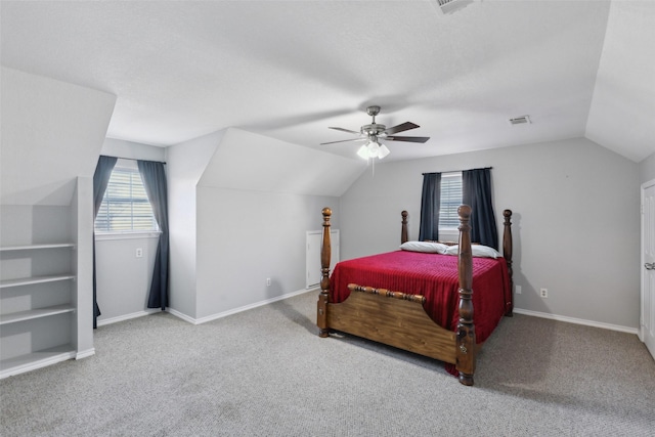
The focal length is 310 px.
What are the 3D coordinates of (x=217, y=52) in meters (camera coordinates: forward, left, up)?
(1.91, 0.68, 1.02)

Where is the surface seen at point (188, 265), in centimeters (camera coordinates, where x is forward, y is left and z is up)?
(400, 179, -61)

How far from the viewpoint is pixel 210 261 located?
13.2 feet

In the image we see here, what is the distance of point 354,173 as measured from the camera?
577 centimetres

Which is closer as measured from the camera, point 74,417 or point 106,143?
point 74,417

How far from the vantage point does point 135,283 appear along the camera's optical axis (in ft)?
13.5

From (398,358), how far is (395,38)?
8.83 feet

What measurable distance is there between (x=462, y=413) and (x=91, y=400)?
270 cm

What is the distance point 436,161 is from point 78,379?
16.7 ft

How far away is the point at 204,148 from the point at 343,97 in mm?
2000

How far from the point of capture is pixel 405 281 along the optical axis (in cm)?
304

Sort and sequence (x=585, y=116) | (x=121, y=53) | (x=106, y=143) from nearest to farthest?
(x=121, y=53)
(x=585, y=116)
(x=106, y=143)

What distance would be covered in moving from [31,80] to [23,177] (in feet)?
3.30

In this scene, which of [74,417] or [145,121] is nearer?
[74,417]

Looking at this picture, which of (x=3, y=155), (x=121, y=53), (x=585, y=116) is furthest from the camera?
(x=585, y=116)

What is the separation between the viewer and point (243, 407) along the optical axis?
7.31 ft

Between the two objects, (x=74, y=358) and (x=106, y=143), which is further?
(x=106, y=143)

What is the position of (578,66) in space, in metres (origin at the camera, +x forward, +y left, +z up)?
(2.05, -1.66, 1.01)

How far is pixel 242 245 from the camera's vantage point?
4.42 meters

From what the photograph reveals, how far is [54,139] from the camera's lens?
2.66m

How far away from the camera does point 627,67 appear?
1.86 metres

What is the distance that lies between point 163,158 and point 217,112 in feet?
6.23

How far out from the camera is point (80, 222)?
9.81 ft
